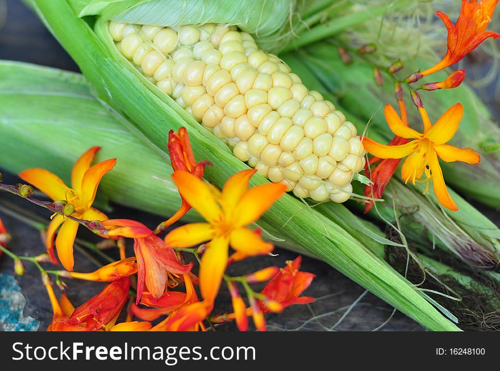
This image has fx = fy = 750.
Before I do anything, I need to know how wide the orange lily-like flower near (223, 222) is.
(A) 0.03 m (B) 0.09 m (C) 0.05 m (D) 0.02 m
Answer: (C)
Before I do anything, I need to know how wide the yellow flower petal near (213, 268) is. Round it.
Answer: 0.01 m
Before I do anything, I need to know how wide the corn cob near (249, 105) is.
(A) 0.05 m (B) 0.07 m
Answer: (A)
